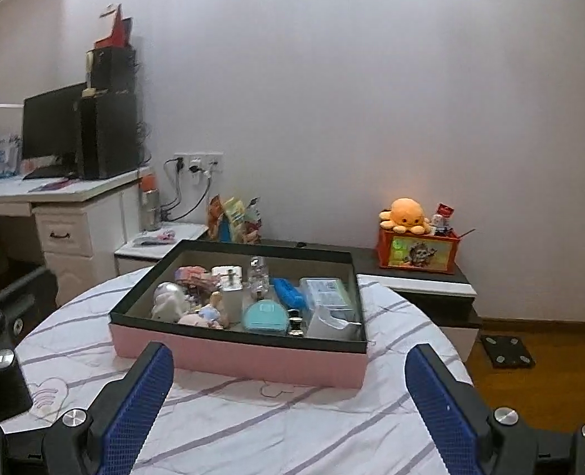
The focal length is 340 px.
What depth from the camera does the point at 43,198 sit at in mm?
1083

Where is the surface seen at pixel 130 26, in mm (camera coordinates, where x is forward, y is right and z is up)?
(1232, -736, 984)

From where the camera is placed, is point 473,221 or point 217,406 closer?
point 217,406

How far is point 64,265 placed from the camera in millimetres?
1179

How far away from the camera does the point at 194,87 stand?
142.2 centimetres

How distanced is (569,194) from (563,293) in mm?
572

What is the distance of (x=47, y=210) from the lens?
1.097 meters

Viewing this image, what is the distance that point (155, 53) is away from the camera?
1380 mm

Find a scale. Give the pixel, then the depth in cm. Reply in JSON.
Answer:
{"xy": [508, 349], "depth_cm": 140.8}

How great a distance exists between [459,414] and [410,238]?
1.303m

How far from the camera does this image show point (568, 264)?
4.703 feet

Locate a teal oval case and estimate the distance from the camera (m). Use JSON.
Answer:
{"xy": [263, 316], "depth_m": 0.384}

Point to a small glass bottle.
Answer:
(259,271)

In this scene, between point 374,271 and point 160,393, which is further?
point 374,271

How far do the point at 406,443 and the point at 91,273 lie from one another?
1.288 meters

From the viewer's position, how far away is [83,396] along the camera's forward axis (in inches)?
10.69

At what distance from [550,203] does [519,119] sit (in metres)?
0.452

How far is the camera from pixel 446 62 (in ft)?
4.094

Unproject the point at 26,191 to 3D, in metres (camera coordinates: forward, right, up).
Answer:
(1.125, -1.126, 0.214)

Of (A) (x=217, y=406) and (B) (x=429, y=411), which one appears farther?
(A) (x=217, y=406)
